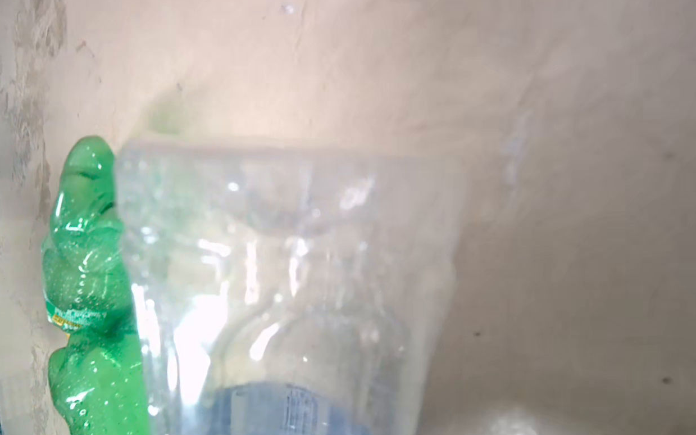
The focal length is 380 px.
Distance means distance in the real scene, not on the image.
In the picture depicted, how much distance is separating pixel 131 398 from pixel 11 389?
0.438 meters

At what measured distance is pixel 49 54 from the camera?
0.976 feet

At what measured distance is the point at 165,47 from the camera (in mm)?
207

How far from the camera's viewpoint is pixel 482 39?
0.124 m

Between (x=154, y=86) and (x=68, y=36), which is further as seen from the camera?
(x=68, y=36)

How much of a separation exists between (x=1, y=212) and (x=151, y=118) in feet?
1.178

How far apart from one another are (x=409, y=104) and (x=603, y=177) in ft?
0.186

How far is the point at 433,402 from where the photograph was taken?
131 mm

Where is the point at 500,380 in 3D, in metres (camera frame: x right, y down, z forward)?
(0.045, 0.047, 0.121)

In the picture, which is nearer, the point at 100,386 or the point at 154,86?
the point at 100,386

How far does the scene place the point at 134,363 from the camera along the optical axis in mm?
177

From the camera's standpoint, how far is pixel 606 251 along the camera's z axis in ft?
0.360

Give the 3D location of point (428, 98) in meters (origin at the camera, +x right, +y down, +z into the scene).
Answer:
(0.024, -0.035, 0.132)

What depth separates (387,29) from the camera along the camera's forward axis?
13.9 cm

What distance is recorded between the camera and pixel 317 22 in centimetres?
15.4

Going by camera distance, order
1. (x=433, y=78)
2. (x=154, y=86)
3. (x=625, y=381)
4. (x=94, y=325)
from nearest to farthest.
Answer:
(x=625, y=381)
(x=433, y=78)
(x=94, y=325)
(x=154, y=86)

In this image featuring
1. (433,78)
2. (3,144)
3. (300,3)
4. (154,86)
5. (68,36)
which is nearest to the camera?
(433,78)

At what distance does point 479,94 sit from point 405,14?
1.44 inches

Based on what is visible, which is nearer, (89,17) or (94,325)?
(94,325)

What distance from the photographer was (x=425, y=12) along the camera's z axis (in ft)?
0.436

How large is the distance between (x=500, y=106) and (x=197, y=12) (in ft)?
0.506

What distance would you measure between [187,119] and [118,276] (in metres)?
0.086

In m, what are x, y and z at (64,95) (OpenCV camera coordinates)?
(-0.232, -0.095, 0.283)
